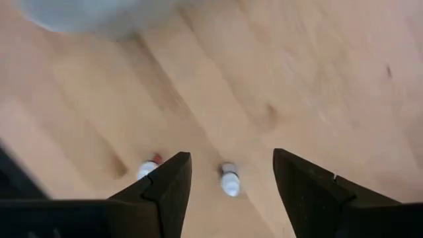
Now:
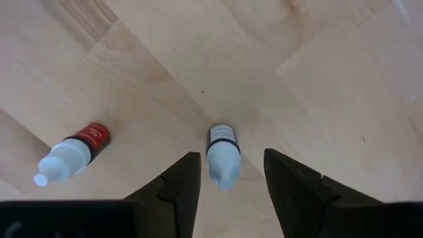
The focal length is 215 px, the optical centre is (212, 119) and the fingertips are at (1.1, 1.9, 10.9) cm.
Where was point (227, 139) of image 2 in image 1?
[234, 172]
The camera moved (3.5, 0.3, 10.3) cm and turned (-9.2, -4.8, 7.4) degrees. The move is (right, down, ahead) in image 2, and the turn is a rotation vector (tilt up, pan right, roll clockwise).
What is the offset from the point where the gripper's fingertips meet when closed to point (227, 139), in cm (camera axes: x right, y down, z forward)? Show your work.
Match in image 1: (234, 172)
Lens distortion: small
Corrected for the turn = (234, 172) rotated by (9.2, 4.8, -7.4) degrees = (256, 133)
Disparity in x = 256 - 227 = 29 px
Pixels from centre = 256 - 212 = 44 px
Depth = (focal length × move right - pixels from centre × move ahead) / disparity = (215 × 3.5 - 44 × 10.3) / 29 = (752.5 - 453.2) / 29 = 299.3 / 29 = 10.3 cm
Right of the camera = (x - centre x) × depth / focal length = (227 - 212) × 10.3 / 215 = 0.7 cm
Down from the camera = (y - centre y) × depth / focal length = (139 - 119) × 10.3 / 215 = 1.0 cm
Offset = (right, down, depth) - fingertips = (0.7, 1.0, 10.3) - (1.1, 1.9, 10.9) = (-0.4, -0.9, -0.6) cm
Between the fingers? maybe
